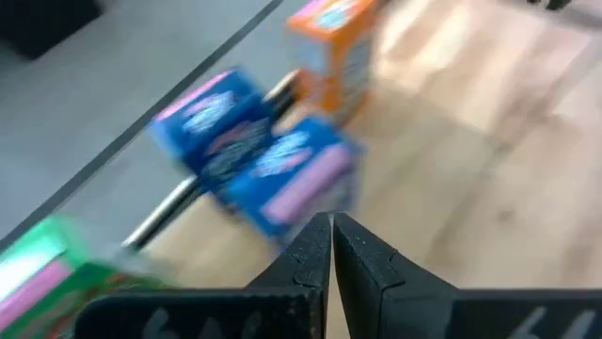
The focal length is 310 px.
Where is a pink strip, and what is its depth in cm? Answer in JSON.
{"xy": [283, 208], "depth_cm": 15.5}
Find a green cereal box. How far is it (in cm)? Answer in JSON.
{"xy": [55, 276], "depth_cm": 15.2}
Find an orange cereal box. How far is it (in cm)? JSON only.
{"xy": [331, 26], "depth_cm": 22.0}
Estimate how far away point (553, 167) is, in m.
0.327
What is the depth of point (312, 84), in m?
0.272
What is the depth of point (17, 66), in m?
1.869
